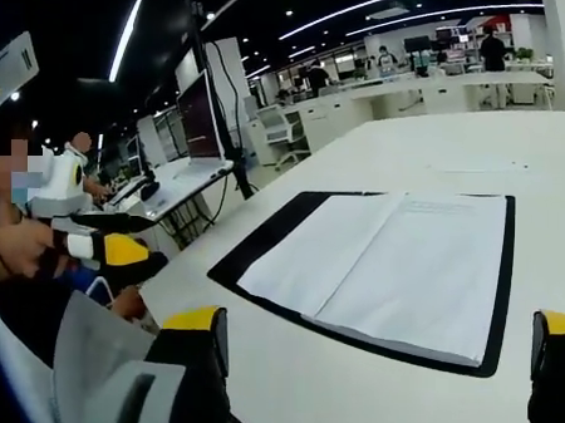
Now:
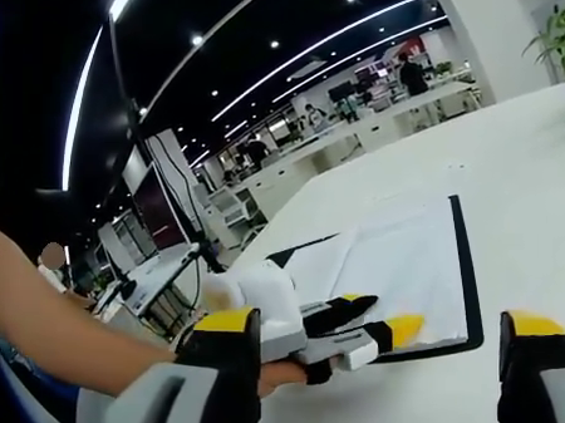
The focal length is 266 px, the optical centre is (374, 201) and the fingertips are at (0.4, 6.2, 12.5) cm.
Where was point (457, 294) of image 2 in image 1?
[487, 308]
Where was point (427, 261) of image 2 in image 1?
[468, 260]
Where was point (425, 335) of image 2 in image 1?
[443, 345]
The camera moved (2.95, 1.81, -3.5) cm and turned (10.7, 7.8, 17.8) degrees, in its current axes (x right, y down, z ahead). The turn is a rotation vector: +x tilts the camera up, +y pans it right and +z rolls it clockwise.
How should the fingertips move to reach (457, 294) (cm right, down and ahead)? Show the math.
In image 1: (487, 308)
Lens distortion: too large to triangulate
Depth by eye ≈ 26.4 cm
Right of the camera ≈ 8.9 cm
Down from the camera ≈ 10.0 cm
Offset = (right, down, depth) − fingertips = (8.9, 10.0, 26.4) − (0.4, 6.2, 12.5) = (8.5, 3.8, 13.9) cm
Between the fingers? no
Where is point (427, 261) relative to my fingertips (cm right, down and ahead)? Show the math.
In image 1: (468, 260)
Lens distortion: too large to triangulate
Depth by eye ≈ 33.8 cm
Right of the camera ≈ 6.9 cm
Down from the camera ≈ 7.9 cm
Offset = (right, down, depth) − fingertips = (6.9, 7.9, 33.8) − (0.4, 6.2, 12.5) = (6.5, 1.7, 21.3) cm
Between the fingers? no
